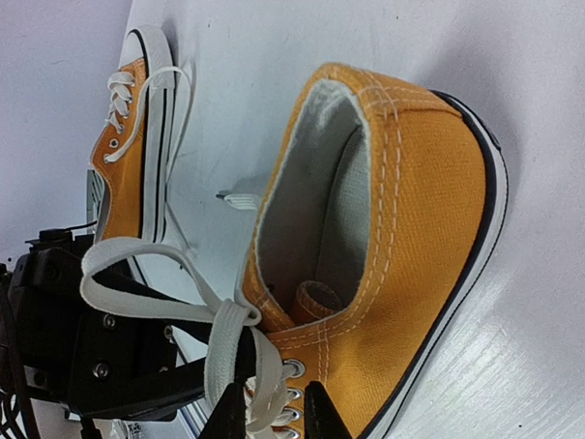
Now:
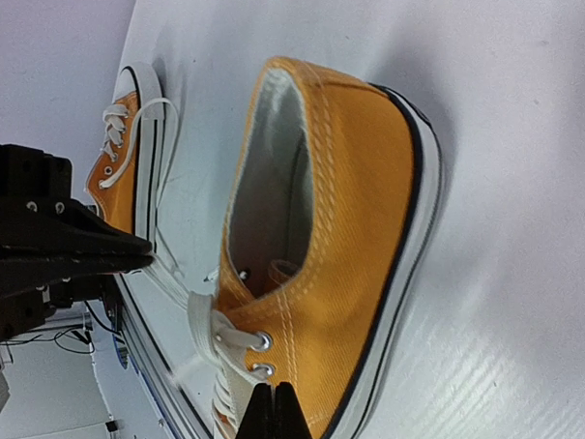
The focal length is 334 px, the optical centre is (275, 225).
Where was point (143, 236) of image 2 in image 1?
[152, 213]
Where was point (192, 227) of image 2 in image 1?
[206, 210]
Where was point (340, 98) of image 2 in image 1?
[417, 130]
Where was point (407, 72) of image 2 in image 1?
[471, 72]
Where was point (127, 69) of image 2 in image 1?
[134, 32]
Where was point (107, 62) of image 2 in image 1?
[114, 21]
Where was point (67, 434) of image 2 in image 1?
hidden
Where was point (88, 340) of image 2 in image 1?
hidden
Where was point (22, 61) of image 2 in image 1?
[22, 24]
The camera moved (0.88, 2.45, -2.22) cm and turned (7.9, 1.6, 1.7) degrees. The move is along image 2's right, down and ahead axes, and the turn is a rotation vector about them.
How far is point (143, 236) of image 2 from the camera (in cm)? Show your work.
Same point in image 1: (152, 213)
Lens distortion: too large to triangulate
Depth ≈ 34.5 cm
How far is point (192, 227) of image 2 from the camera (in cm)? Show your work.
Same point in image 1: (206, 210)
Lens distortion: small
Corrected for the turn = (206, 210) rotated by (-7.9, -1.6, -1.7) degrees = (196, 258)
Disparity in y = 258 − 227 = 31 px
Pixels from centre = 258 − 225 = 33 px
Depth = (focal length × move down − pixels from centre × move ahead) ÷ disparity = (334 × 2.45 − 33 × (-2.22)) ÷ 31 = (818.3 − (-73.26)) ÷ 31 = 891.56 ÷ 31 = 28.8 cm
